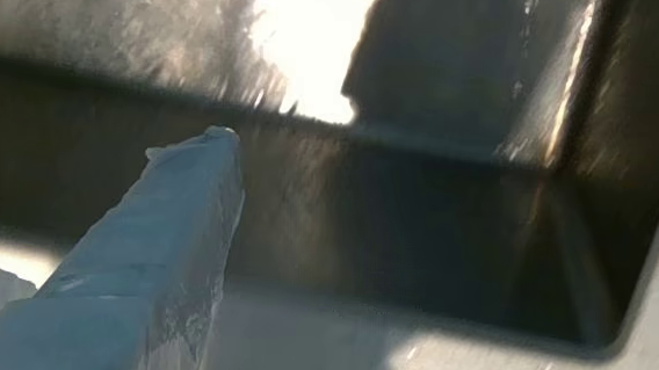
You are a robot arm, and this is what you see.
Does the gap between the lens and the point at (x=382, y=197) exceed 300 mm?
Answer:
yes
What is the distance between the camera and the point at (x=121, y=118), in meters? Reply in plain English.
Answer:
Along the camera's viewing axis, the point at (x=121, y=118) is 0.528 m out.
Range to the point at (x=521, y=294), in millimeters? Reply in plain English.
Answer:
The point at (x=521, y=294) is at a depth of 396 mm.
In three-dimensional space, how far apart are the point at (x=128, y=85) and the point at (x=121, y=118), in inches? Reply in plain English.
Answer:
The distance of the point at (x=128, y=85) from the point at (x=121, y=118) is about 1.8 in.
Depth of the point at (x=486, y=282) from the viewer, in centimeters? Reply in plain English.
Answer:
From the viewpoint of this photo, the point at (x=486, y=282) is 40.4 cm away.
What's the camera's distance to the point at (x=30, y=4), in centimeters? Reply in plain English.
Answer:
From the lens, the point at (x=30, y=4) is about 55.9 cm away.
